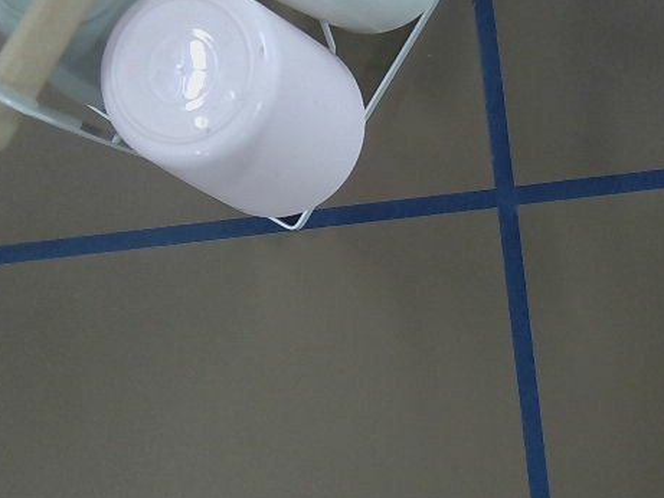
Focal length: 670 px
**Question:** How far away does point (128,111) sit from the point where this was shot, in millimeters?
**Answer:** approx. 205 mm

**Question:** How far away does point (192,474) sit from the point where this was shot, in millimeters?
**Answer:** approx. 370 mm

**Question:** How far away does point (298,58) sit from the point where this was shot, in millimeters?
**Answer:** approx. 214 mm

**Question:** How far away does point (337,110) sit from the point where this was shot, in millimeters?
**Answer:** approx. 240 mm

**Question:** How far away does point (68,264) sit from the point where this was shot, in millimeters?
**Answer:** approx. 377 mm

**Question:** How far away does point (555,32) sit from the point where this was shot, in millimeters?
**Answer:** approx. 342 mm

